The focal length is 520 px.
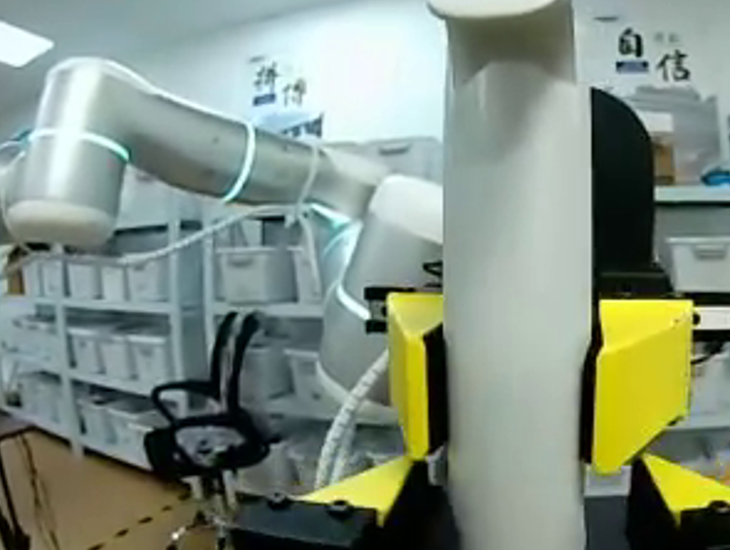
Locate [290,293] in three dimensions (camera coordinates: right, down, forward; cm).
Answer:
(-32.7, 7.8, 226.4)

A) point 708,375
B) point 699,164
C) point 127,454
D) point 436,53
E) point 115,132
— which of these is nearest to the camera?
point 115,132

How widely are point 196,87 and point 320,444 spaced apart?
2.276 metres

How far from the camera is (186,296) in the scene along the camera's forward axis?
248.5 centimetres

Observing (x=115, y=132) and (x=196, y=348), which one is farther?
(x=196, y=348)

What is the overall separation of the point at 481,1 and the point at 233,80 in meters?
3.240

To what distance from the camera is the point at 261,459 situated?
1.838 metres

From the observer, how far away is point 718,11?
6.165 feet

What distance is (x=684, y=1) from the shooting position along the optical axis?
195.2 centimetres

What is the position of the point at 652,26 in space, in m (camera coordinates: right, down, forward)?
(1.294, -1.225, 2.024)

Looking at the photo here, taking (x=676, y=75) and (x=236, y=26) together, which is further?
(x=236, y=26)

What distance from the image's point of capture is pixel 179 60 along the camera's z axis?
3204 millimetres

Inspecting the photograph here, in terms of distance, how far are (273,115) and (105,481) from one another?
223.2 centimetres

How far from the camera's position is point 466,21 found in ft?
0.218

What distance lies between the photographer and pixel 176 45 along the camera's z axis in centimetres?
323.1

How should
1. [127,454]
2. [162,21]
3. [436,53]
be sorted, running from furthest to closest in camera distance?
1. [162,21]
2. [127,454]
3. [436,53]

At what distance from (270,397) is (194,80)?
2.077 metres

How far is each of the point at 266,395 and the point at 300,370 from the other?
252 millimetres

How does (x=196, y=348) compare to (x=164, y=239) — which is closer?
(x=196, y=348)

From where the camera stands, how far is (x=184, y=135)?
1.731 ft

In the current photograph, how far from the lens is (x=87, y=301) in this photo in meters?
2.801

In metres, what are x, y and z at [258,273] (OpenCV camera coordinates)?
(-0.458, -0.005, 2.199)

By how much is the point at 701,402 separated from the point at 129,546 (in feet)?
7.791
